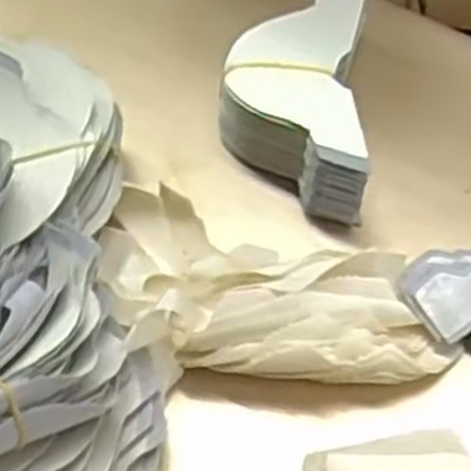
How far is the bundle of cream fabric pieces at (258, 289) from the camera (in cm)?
48.1
